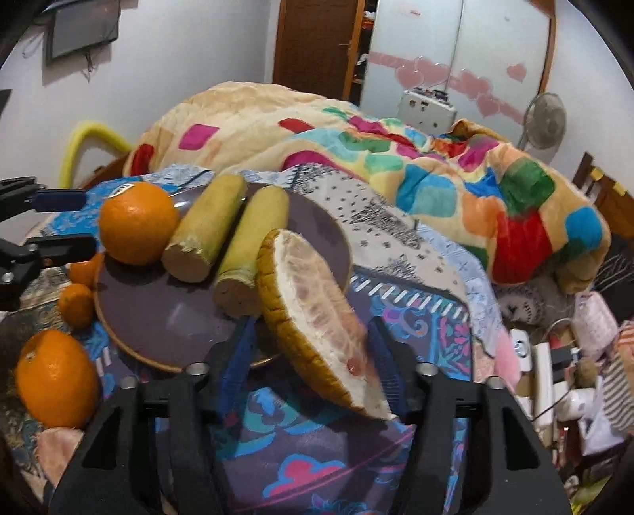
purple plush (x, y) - Purple plush not found.
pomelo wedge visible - Yes.
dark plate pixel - column 159, row 317
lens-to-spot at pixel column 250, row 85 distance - 25 inches.
